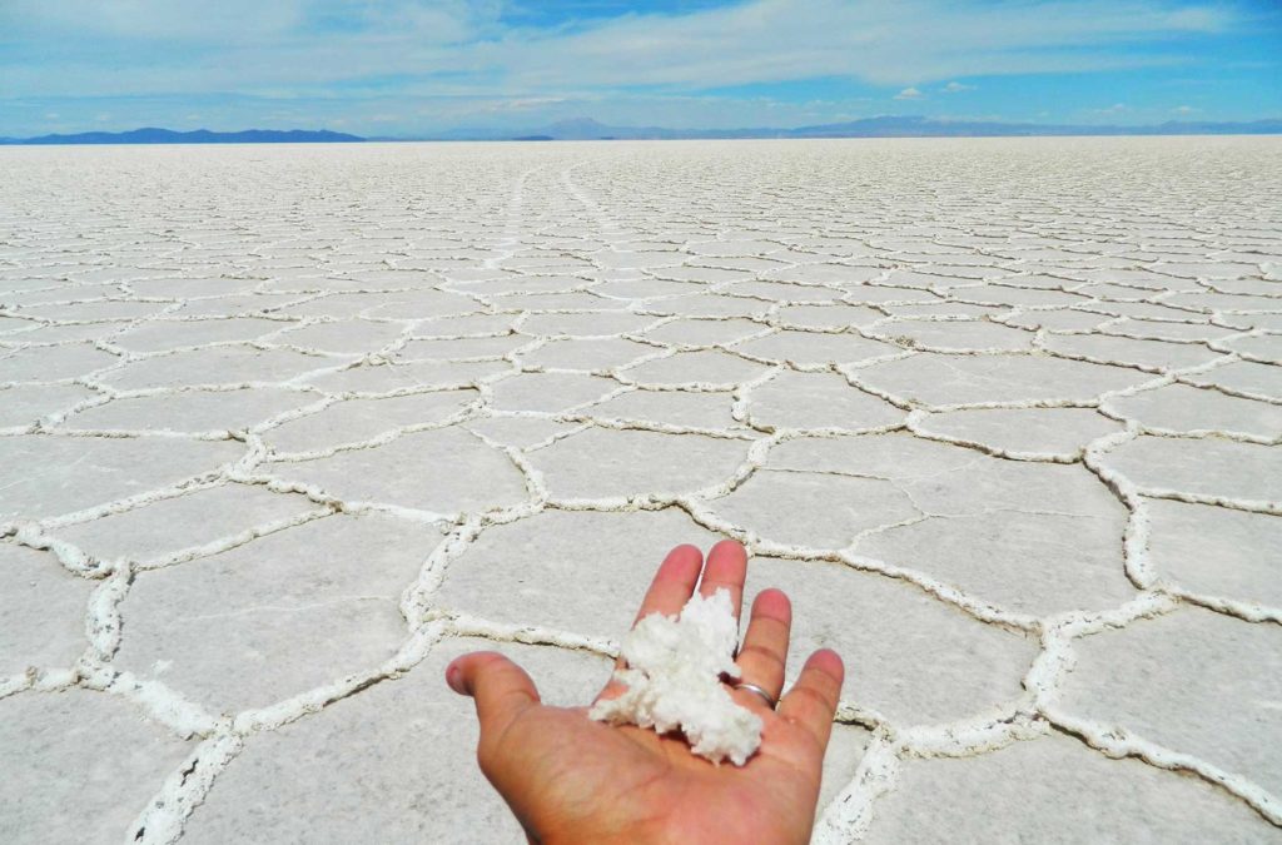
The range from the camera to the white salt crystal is 49.4 centimetres.
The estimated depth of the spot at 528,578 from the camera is 71.7 centimetres.
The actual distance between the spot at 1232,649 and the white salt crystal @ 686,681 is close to 33.5 centimetres.
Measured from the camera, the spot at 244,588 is 70.1 centimetres away.
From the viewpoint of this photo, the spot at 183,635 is 64.7 centimetres away.
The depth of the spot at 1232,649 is 62.7 centimetres.
